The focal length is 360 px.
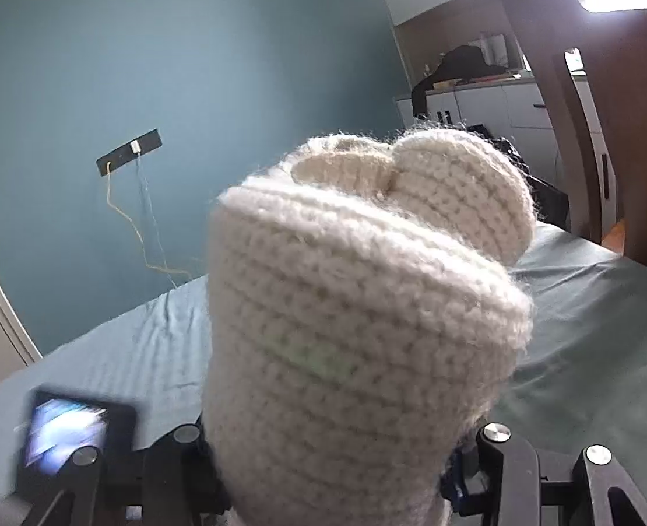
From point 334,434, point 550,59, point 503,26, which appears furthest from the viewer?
point 503,26

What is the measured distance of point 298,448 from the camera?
0.063 m

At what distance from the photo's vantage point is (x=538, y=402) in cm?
26.0

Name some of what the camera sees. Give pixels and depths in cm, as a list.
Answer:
- cream knitted garment [363, 343]: 5.8 cm

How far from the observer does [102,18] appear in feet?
3.644

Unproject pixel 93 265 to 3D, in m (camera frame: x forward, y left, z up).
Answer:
(1.433, 1.077, 0.001)

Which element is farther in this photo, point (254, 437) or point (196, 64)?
point (196, 64)

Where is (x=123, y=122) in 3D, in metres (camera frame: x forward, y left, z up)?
(1.312, 0.881, 0.621)

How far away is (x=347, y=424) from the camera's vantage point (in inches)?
2.38

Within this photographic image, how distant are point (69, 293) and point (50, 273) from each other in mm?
143

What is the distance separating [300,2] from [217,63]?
0.514 m

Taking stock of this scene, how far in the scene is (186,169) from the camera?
1479mm

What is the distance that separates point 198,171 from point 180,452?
62.54 inches

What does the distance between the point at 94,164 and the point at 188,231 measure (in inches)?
21.79

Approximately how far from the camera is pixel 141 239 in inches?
58.54

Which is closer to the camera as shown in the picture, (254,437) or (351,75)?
(254,437)

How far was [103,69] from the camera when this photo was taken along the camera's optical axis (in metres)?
1.199

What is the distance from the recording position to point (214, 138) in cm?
148.4
